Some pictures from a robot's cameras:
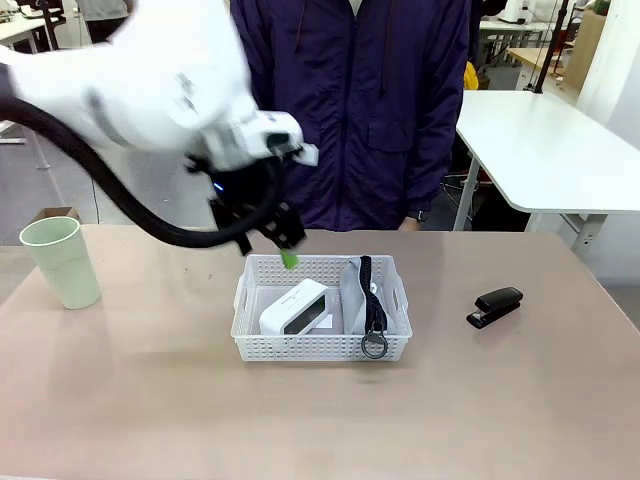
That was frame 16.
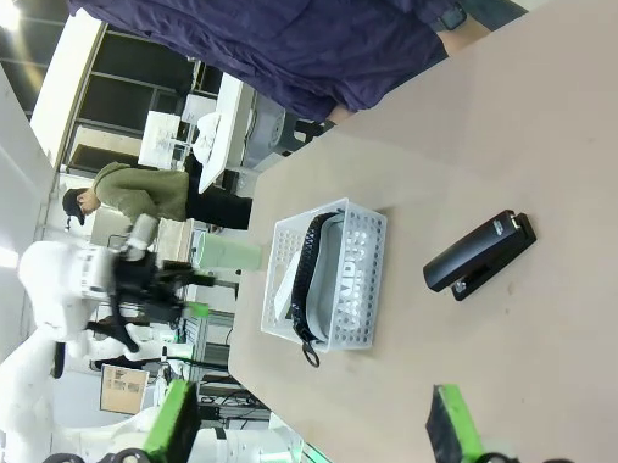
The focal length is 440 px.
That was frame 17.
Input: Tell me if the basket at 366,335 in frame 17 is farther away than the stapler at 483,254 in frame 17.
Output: yep
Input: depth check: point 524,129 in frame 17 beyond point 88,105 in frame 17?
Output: nope
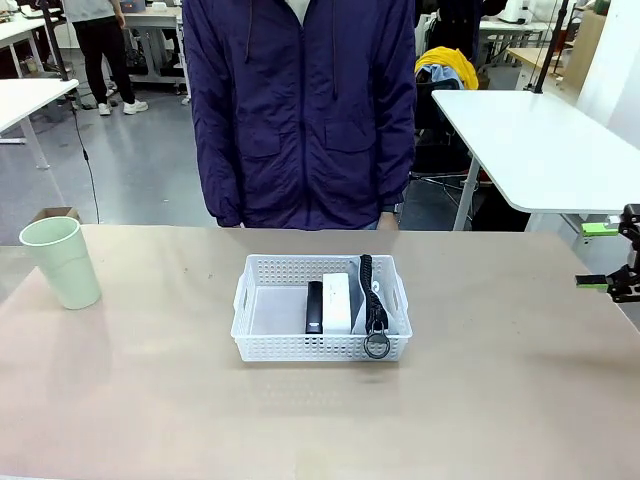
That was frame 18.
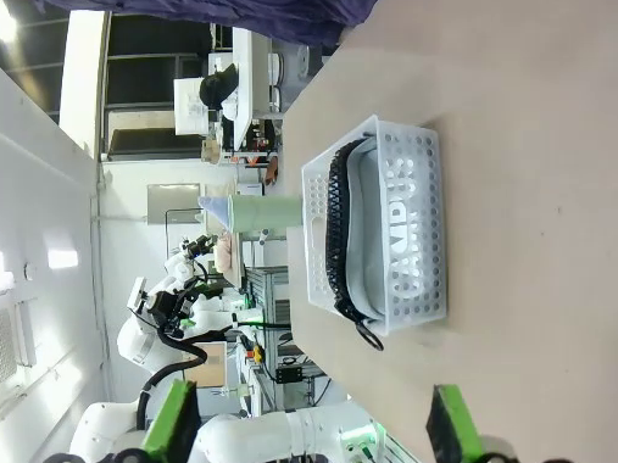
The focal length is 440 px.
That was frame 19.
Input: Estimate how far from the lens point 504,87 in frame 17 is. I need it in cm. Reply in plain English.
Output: Looking through the camera, point 504,87 in frame 17 is about 46.9 centimeters away.
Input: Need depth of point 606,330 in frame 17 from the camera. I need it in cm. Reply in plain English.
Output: Along the camera's viewing axis, point 606,330 in frame 17 is 30.7 centimeters out.
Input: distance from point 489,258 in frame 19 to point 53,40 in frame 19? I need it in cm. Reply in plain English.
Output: Point 489,258 in frame 19 and point 53,40 in frame 19 are 548.7 centimeters apart.
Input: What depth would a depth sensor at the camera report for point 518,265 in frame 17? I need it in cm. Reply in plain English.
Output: From the lens, point 518,265 in frame 17 is about 41.7 centimeters away.
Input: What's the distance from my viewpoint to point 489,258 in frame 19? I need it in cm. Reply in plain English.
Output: The distance between the camera and point 489,258 in frame 19 comes out to 39.6 centimeters.
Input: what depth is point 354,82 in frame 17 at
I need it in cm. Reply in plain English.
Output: From the lens, point 354,82 in frame 17 is about 71.6 centimeters away.
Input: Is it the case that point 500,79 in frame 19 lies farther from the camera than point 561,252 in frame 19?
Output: yep
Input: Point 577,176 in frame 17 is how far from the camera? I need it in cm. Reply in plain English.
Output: Point 577,176 in frame 17 has a depth from the camera of 36.0 centimeters.
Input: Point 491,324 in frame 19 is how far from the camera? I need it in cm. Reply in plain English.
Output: Measured from the camera, point 491,324 in frame 19 is 39.1 centimeters away.
